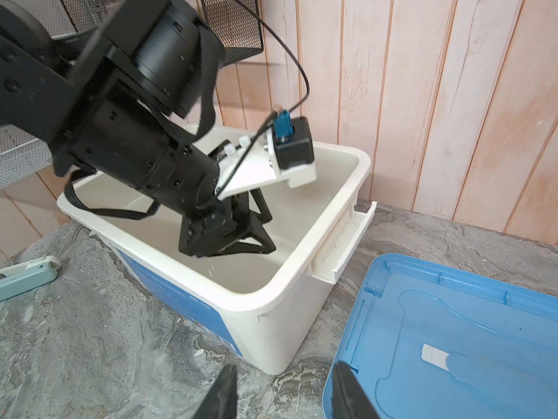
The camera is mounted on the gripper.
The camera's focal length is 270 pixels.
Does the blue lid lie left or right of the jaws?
right
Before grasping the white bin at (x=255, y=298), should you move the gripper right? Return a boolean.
false
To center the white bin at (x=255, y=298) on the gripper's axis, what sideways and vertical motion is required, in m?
left: 0.018 meters and down: 0.043 meters
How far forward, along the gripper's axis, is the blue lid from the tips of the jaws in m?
0.121 meters
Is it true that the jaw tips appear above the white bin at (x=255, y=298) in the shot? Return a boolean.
false
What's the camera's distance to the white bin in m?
0.190 meters
